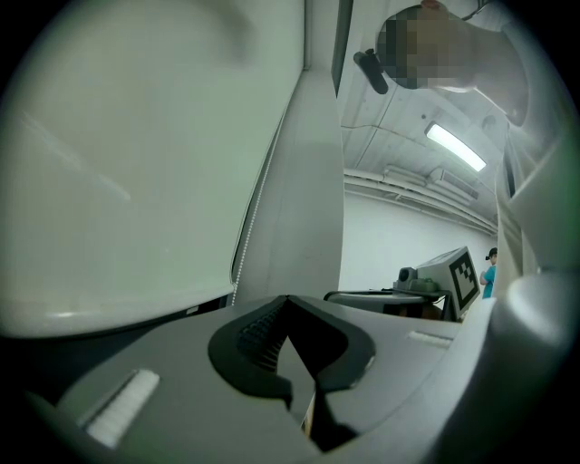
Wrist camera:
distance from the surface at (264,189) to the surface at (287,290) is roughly 9.7in
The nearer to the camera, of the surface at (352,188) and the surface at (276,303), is the surface at (276,303).
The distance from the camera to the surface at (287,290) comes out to 10.5in.
